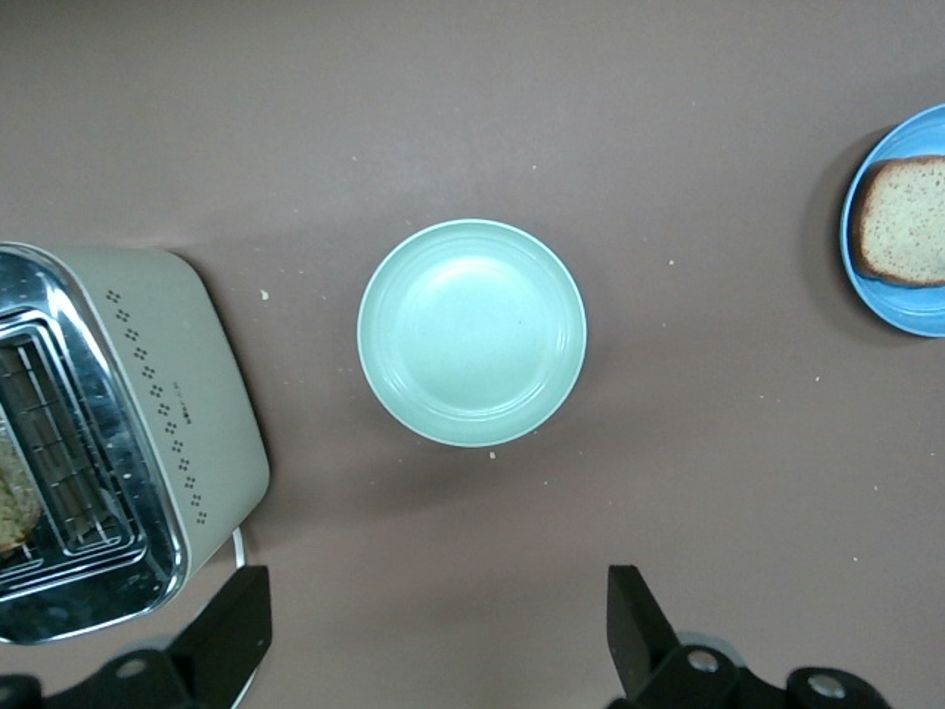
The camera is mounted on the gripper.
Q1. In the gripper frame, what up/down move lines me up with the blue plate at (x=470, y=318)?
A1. 0.069 metres up.

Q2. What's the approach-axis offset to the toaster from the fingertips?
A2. 0.184 metres.

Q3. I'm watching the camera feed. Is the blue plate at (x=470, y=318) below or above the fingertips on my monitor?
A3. Above.

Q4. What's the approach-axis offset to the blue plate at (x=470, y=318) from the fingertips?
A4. 0.353 metres.

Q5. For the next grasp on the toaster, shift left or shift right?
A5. Left.

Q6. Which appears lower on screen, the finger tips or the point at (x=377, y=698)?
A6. The point at (x=377, y=698).

